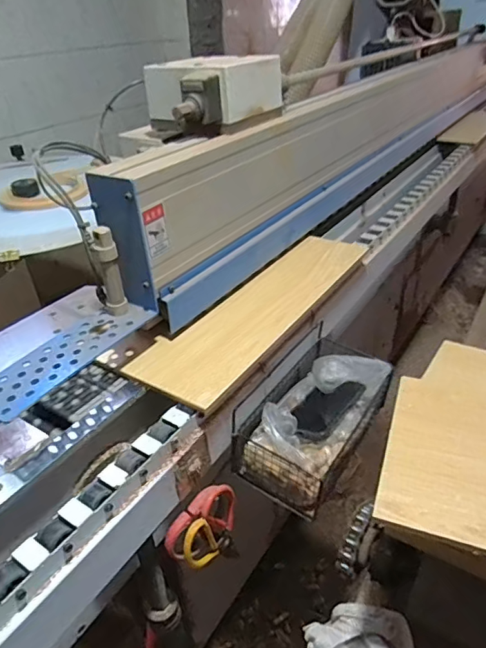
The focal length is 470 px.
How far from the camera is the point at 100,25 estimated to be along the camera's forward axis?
2.423m

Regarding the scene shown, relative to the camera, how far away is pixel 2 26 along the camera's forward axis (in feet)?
6.647

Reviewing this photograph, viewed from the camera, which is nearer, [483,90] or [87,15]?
[483,90]

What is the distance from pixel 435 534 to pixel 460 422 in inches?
6.80

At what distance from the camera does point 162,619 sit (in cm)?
62.9

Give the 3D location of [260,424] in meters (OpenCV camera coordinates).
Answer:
(0.024, 0.142, 0.669)

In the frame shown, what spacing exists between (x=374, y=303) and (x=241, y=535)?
0.777 meters

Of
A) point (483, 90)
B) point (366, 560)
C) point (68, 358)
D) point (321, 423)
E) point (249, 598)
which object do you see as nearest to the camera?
point (68, 358)

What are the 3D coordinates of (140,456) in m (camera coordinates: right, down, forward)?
(-0.110, 0.142, 0.509)

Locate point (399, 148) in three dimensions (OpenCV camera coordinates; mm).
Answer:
(419, -471, 1269)

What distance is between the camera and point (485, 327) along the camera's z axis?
113.6cm

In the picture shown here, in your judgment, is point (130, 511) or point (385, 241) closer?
point (130, 511)

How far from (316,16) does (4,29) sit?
1359 mm

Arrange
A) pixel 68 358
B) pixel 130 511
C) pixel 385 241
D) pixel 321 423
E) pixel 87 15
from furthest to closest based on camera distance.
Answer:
pixel 87 15 → pixel 385 241 → pixel 321 423 → pixel 68 358 → pixel 130 511

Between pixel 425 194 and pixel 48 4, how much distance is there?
80.29 inches

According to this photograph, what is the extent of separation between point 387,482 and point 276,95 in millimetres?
598

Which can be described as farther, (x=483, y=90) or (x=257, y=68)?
(x=483, y=90)

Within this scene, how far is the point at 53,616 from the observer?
472 millimetres

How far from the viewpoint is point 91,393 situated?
1.981 feet

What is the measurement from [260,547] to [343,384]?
581mm

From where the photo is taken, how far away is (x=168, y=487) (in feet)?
1.771

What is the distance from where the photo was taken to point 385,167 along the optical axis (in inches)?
47.44

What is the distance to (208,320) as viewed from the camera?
0.704 metres
